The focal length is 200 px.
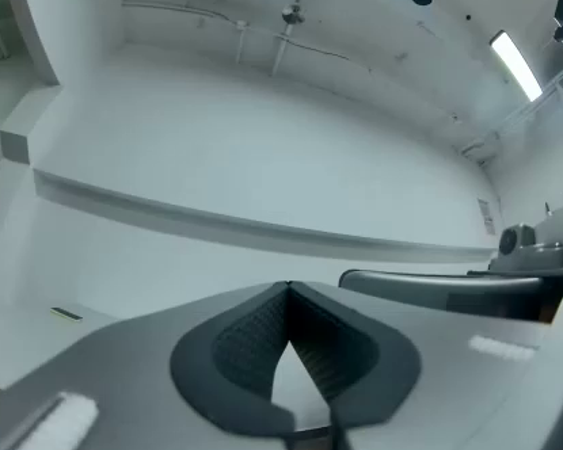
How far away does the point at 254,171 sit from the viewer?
133.0 centimetres

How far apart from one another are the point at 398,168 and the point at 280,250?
1391 millimetres

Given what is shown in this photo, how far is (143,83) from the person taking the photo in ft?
4.12

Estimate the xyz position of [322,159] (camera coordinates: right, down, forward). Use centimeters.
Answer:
(32.0, -51.1, 152.4)

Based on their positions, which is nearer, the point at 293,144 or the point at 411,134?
the point at 293,144

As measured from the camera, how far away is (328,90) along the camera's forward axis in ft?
6.00

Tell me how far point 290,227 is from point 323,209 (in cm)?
27.4

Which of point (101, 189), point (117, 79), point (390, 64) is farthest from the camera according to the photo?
point (390, 64)

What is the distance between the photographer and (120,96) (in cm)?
117.1

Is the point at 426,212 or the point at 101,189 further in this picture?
the point at 426,212

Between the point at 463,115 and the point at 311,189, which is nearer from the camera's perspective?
the point at 311,189

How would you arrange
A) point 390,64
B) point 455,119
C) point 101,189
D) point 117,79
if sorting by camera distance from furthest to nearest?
1. point 455,119
2. point 390,64
3. point 117,79
4. point 101,189

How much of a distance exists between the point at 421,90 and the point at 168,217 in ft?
9.13

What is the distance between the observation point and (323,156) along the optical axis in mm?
1534

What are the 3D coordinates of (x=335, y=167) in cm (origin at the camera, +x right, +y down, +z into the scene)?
(43.1, -45.0, 154.1)

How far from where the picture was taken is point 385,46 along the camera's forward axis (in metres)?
1.39

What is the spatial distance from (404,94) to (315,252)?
1.97 m

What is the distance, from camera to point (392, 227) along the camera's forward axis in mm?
1529

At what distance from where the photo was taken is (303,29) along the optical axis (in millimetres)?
1350

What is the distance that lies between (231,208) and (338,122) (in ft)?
4.24

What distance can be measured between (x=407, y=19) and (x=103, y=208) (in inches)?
114.46

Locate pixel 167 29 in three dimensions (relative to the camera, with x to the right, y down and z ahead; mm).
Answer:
(-1114, -1774, 1241)

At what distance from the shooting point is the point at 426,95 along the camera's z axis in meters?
1.74
